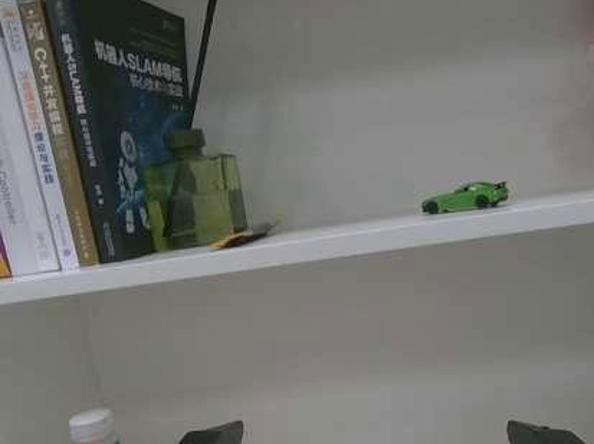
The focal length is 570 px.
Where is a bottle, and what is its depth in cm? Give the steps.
Location: (193, 190)
Endpoints: (149, 194), (238, 180)
Size in the image = √((238 - 149)² + (194 - 180)²) = 90 px
Physical size ≈ 9.3 cm
Distance from the camera = focal length · physical size / size in the image = 570 · 9.3 / 90 = 58.9 cm
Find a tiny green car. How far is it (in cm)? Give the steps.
Location: (481, 194)
Endpoints: (423, 202), (508, 192)
Size in the image = √((508 - 423)² + (202 - 192)²) = 86 px
Physical size ≈ 7.9 cm
Distance from the camera = focal length · physical size / size in the image = 570 · 7.9 / 86 = 52.4 cm
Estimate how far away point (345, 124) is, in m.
0.673
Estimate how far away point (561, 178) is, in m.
0.674
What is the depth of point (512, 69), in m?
0.652
